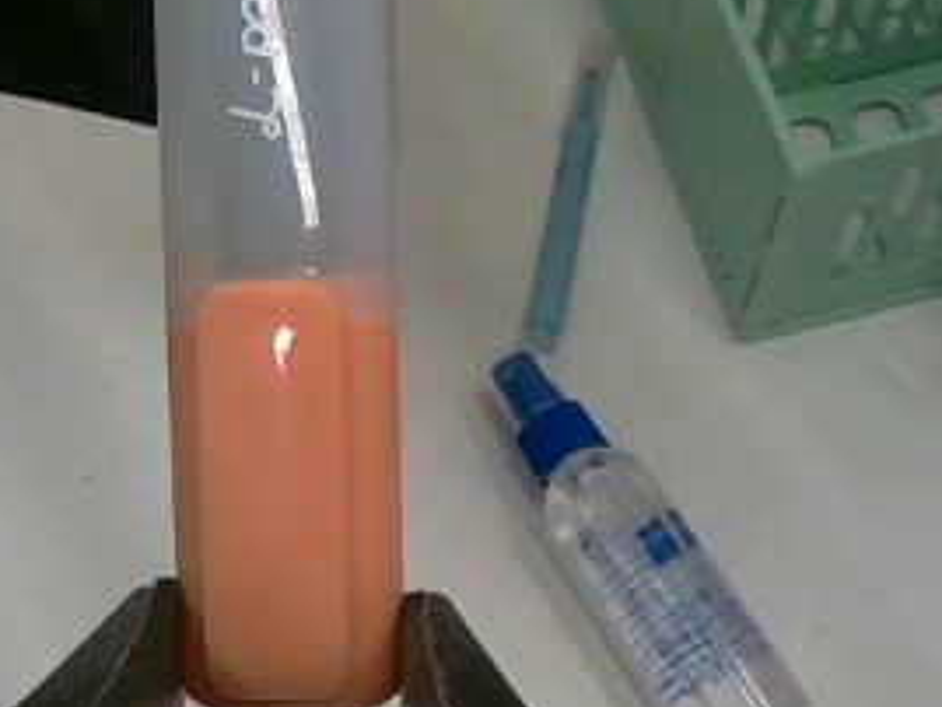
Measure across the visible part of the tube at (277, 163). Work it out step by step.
Physical span ≈ 2.2 cm
Edges: (164, 167), (391, 159)
Span in the image = √((391 − 164)² + (167 − 159)²) = 227 px
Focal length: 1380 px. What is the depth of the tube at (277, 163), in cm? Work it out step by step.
Distance from the camera = focal length × physical span / span in the image = 1380 × 2.2 / 227 = 13.4 cm
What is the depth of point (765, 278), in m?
0.386
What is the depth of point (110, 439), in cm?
42.6
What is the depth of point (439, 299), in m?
0.435
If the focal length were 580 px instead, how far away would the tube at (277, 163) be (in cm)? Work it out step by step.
Distance from the camera = focal length × physical span / span in the image = 580 × 2.2 / 227 = 5.6 cm
